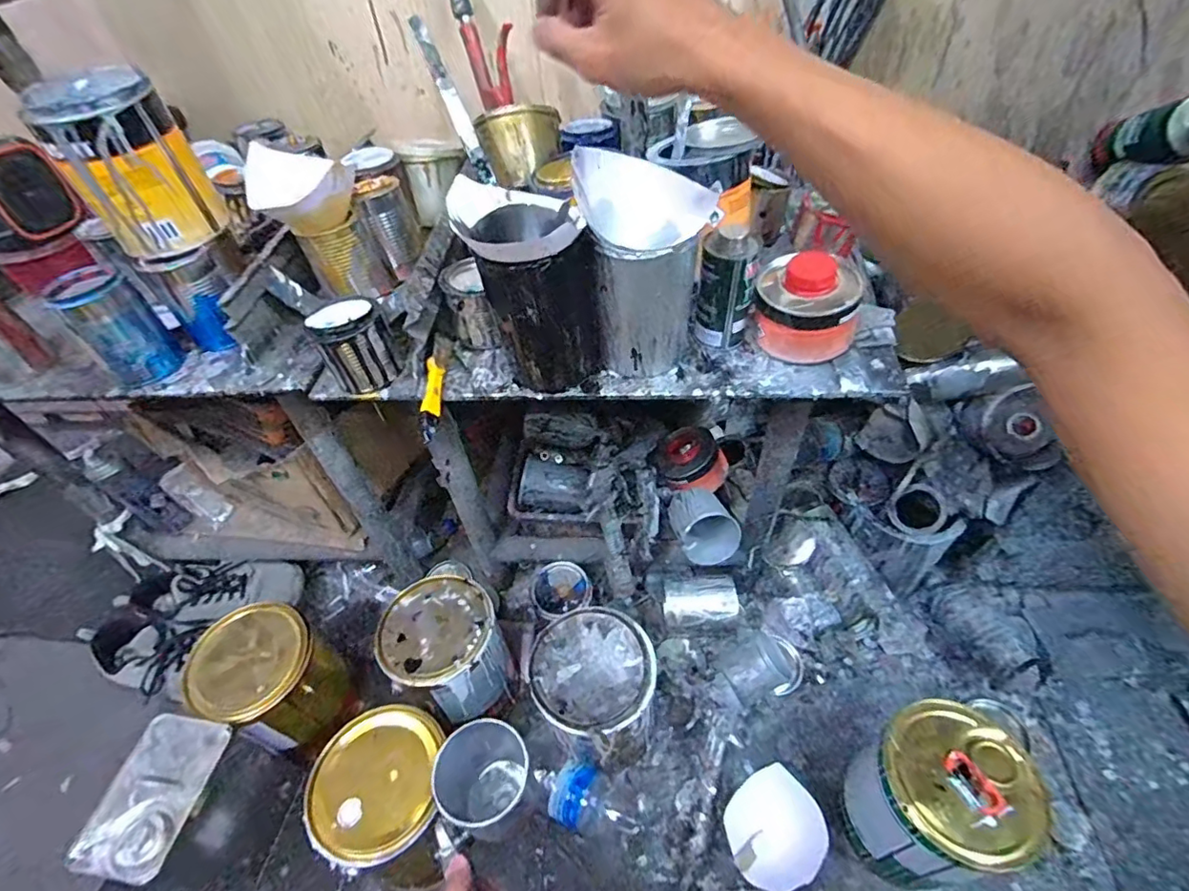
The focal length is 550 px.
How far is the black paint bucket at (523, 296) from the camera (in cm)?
52.4
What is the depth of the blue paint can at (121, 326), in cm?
56.8
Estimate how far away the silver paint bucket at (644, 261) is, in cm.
52.2
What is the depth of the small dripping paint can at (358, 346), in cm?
56.6
